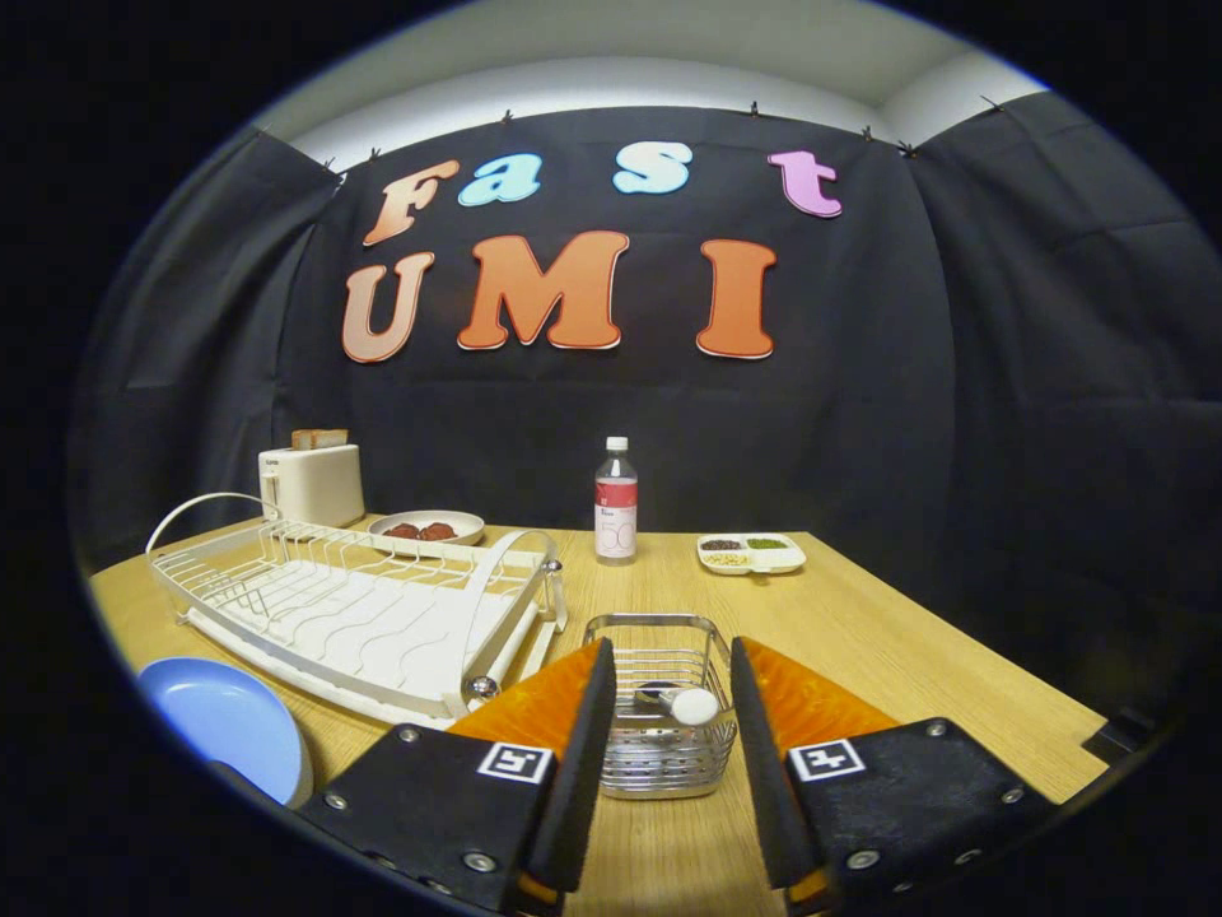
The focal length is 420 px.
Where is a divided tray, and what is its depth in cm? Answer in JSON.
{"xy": [751, 553], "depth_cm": 55.4}
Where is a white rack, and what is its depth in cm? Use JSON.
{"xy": [353, 611], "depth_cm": 29.9}
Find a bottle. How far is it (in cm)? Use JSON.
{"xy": [615, 499], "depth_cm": 53.8}
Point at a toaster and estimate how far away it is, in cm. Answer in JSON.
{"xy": [312, 482], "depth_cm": 47.5}
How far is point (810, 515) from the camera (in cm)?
81.2
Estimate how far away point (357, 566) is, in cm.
42.2
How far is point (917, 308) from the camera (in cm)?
69.8
